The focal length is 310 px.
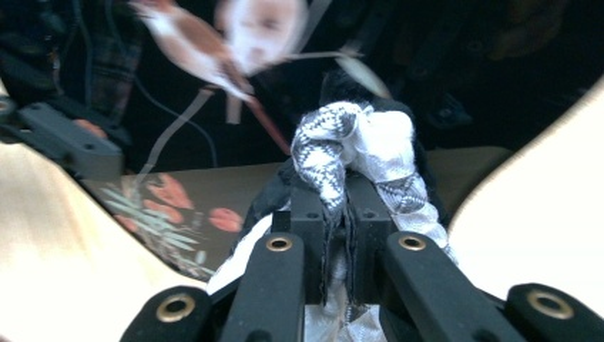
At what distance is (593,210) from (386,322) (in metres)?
0.261

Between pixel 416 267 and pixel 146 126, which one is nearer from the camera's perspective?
pixel 416 267

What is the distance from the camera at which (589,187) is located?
248mm

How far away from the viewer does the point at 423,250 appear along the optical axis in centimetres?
6.6

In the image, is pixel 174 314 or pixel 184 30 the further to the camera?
pixel 184 30

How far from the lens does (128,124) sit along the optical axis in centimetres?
12.7

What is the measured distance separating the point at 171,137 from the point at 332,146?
0.071m

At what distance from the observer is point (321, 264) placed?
0.076 meters

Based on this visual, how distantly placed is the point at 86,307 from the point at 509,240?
11.54 inches

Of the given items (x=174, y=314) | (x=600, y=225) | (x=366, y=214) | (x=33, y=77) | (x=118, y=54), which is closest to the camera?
(x=174, y=314)

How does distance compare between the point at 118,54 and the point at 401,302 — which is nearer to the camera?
the point at 401,302

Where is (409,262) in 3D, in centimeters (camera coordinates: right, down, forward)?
(2.2, 1.8, 6.2)

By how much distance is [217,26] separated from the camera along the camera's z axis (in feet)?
0.279

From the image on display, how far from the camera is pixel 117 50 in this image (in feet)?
0.343

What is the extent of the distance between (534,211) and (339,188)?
227mm

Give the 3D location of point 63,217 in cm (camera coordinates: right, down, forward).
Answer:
(-18.4, 3.6, 23.8)

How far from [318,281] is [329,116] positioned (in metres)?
0.042

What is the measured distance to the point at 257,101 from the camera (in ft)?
0.326

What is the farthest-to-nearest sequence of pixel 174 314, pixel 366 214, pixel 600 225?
pixel 600 225
pixel 366 214
pixel 174 314

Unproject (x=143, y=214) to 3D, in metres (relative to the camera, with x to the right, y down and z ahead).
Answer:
(-0.087, 0.024, 0.170)

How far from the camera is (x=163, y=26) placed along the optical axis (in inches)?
3.56

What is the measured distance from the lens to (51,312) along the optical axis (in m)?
0.197

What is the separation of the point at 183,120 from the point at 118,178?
59mm
